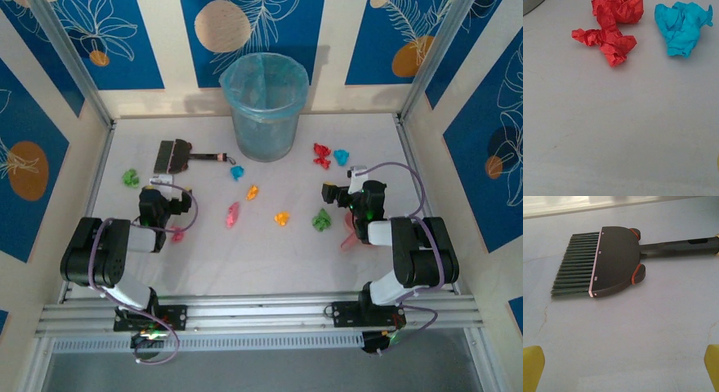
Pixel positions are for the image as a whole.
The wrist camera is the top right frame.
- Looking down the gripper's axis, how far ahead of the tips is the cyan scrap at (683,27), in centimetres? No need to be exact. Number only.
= 13
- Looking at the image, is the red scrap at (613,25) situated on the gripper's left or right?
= right
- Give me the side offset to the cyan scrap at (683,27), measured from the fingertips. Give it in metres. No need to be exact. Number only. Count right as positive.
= +0.07
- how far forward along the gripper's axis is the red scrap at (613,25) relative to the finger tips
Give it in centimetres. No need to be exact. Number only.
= 16
